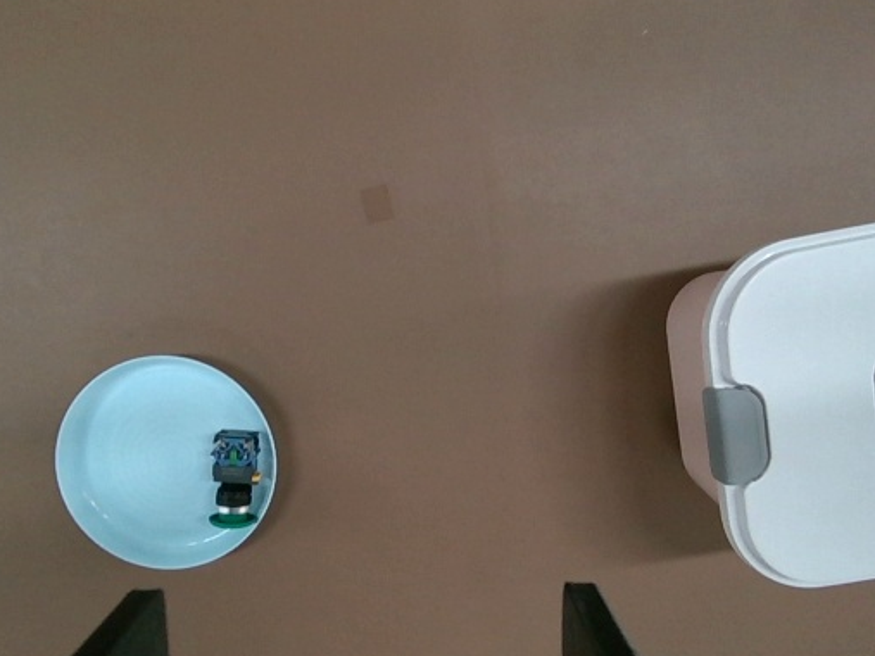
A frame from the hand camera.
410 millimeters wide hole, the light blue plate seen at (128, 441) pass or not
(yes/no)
Yes
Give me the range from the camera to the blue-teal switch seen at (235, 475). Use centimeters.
Roughly 54.9 centimeters from the viewpoint.
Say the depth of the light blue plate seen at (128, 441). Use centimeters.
57.2 centimeters, roughly.
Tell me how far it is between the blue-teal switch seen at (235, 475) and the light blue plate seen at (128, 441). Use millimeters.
roughly 104 millimeters
